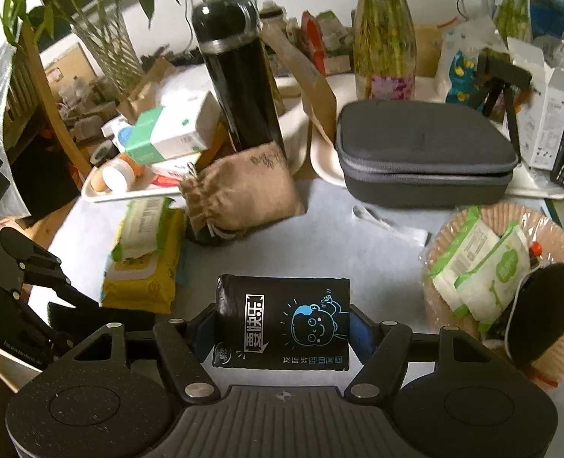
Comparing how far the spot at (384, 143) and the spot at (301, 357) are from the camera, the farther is the spot at (384, 143).
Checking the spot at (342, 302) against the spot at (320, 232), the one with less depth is the spot at (342, 302).
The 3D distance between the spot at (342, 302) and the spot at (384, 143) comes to 8 inches.
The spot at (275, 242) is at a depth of 13 inches.
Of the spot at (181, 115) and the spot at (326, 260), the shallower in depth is the spot at (326, 260).
